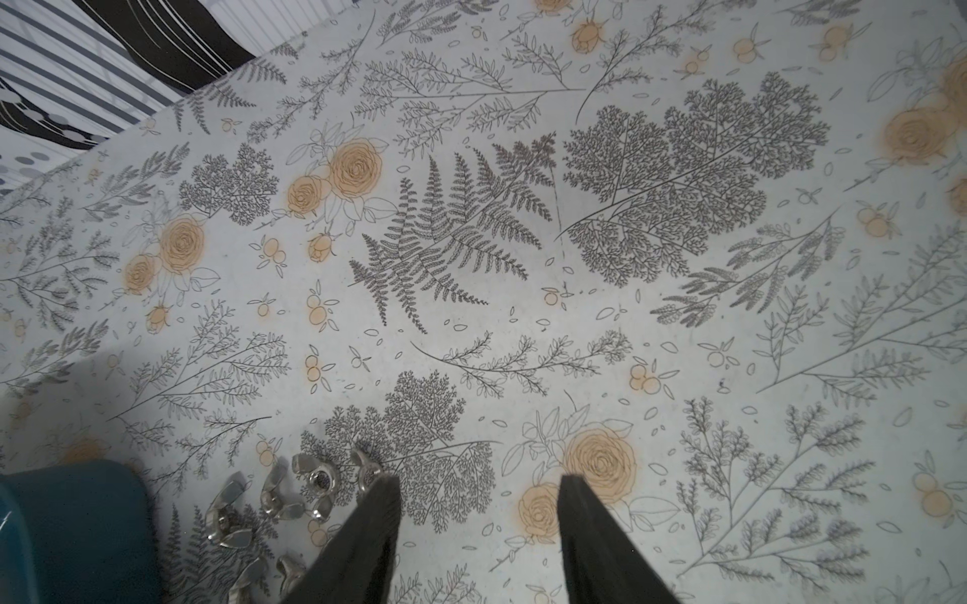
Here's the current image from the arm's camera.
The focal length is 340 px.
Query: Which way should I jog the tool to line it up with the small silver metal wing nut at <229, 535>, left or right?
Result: Left.
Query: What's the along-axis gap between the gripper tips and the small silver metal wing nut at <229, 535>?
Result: 6.6 cm.
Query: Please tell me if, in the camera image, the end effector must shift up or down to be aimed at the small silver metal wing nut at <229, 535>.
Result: Down.
